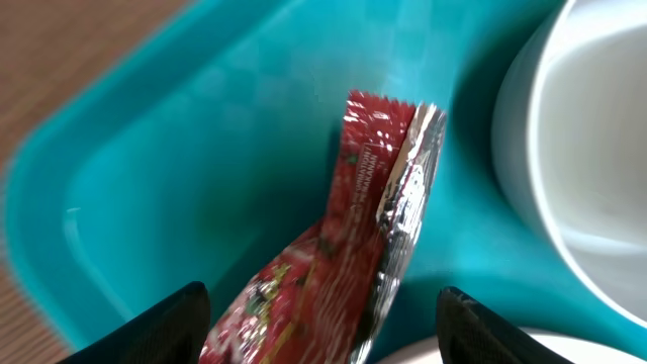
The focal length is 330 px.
State whether the gripper appears to the left or right of the teal tray near 169,176 in the photo. right
Hey, can you tell me whether the white cup near 569,127 is to the left of the gripper? True or false? false
